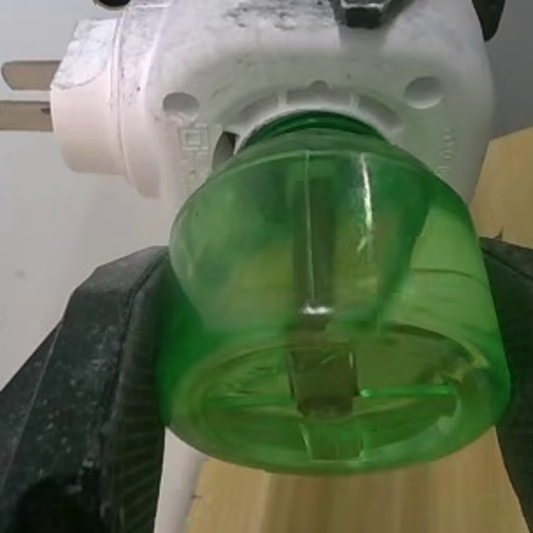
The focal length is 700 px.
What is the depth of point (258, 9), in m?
0.10
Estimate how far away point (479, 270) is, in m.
0.08
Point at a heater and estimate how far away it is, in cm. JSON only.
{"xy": [298, 51], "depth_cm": 9.6}
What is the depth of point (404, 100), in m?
0.10
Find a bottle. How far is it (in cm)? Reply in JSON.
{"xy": [321, 332], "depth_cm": 7.4}
